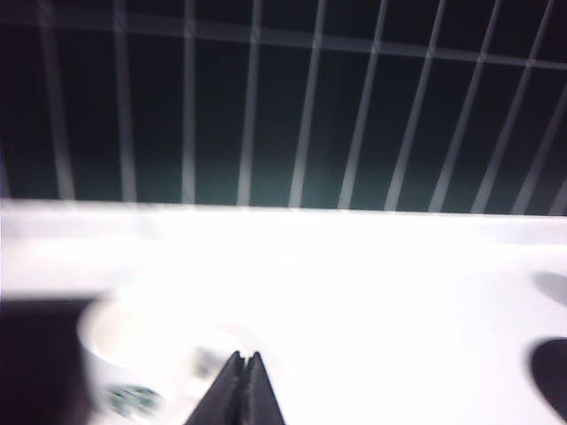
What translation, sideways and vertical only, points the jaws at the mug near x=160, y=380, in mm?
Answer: Correction is 87 millimeters to the left and 177 millimeters down.
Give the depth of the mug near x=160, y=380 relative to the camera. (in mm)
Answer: 295 millimeters from the camera.
